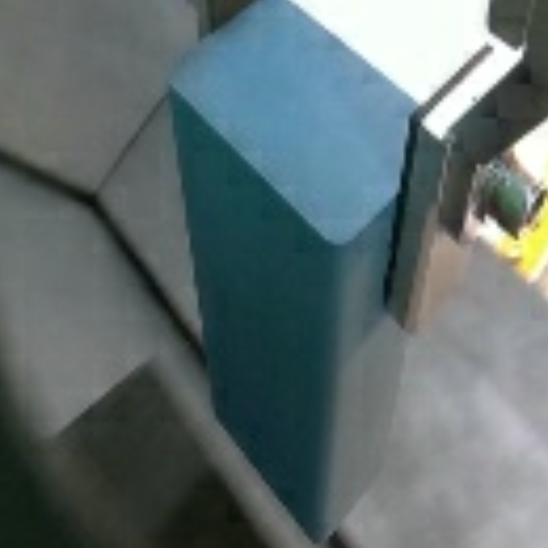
What's the camera depth reading for the surface at column 288, row 427? [meters] -> 0.163 m
Estimate the distance from the camera to the surface at column 217, row 77. [meters] -> 0.133 m
Could you estimate how much farther the surface at column 128, row 444 is from the camera than the surface at column 360, row 314? [meters] -> 0.101 m
